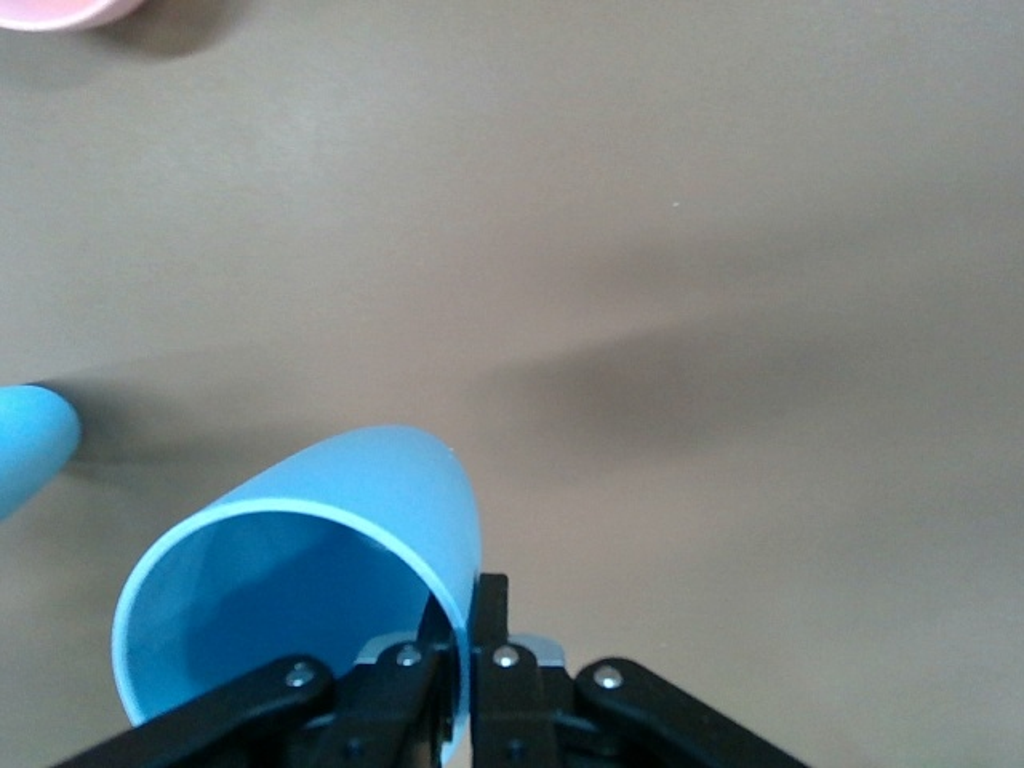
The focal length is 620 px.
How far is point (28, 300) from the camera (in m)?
0.370
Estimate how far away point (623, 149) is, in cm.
34.4
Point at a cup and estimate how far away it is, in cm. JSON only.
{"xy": [325, 556], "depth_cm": 21.3}
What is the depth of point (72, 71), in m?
0.330
